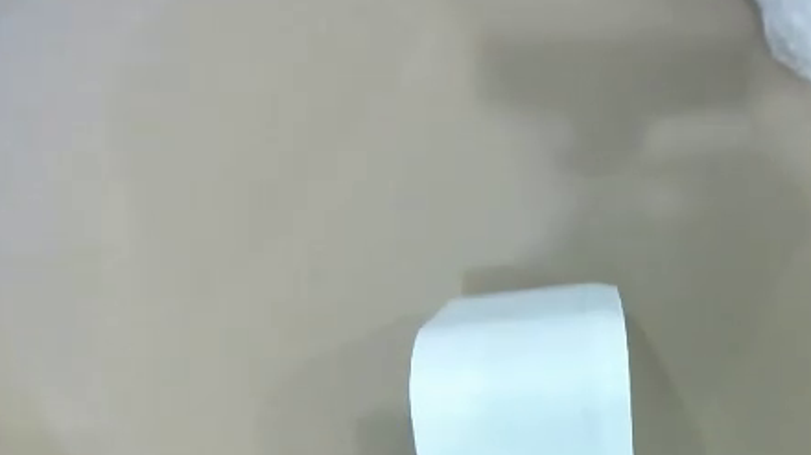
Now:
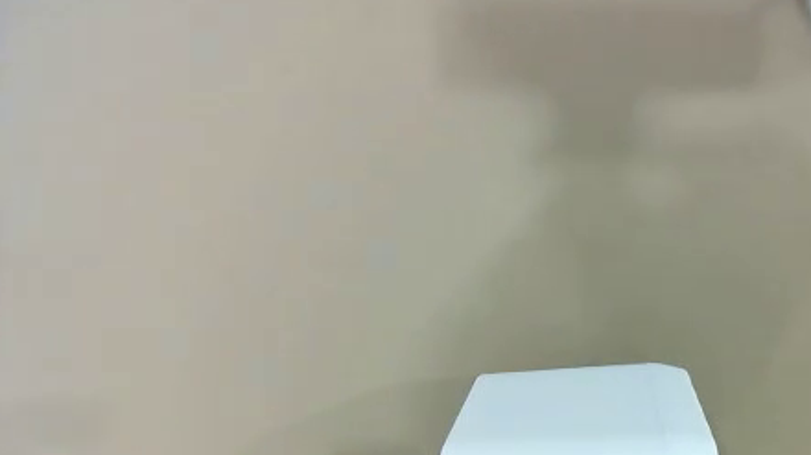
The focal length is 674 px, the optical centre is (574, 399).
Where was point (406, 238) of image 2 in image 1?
[449, 234]
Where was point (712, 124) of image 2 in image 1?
[695, 138]
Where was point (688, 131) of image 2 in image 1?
[676, 145]
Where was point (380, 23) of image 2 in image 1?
[427, 60]
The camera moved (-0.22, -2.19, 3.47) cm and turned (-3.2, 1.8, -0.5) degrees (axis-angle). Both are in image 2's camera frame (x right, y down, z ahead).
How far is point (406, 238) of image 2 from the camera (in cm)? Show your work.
In image 1: (449, 234)
Lens distortion: small
Without the rotation = (449, 234) rotated by (3.2, -1.8, 0.5) degrees = (426, 191)
Parallax in y = 191 - 238 = -47 px
Pixels from centre = 191 - 399 = -208 px
Depth = (focal length * move down - pixels from centre * move ahead) / parallax = (674 * (-2.19) - (-208) * 3.47) / (-47) = (-1476.06 - (-721.76)) / (-47) = -754.3 / (-47) = 16.0 cm
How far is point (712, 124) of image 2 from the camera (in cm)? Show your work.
In image 1: (695, 138)
Lens distortion: too large to triangulate
Depth: about 15.3 cm
